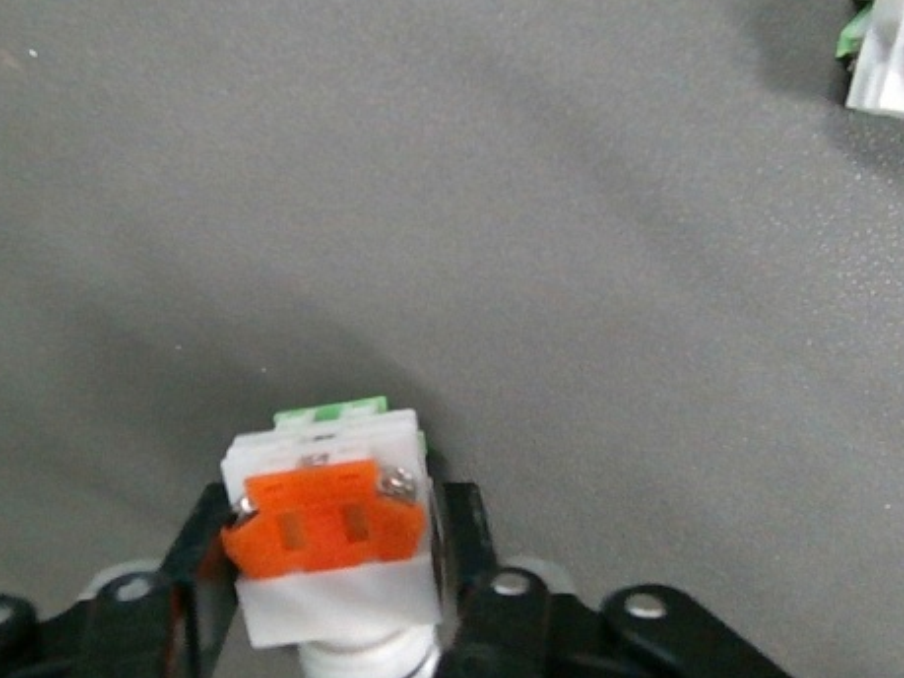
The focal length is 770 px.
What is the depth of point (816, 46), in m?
0.14
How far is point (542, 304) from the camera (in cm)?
15.2
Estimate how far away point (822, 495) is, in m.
0.16
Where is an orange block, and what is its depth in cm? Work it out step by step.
Pixel: (322, 519)
Edges: (224, 531), (421, 505)
Size in pixels = sqrt((421 - 224)^2 + (531 - 505)^2) = 199 px
Physical size: about 3.5 cm
Depth = focal length * physical size / size in pixels = 770 * 3.5 / 199 = 13.5 cm
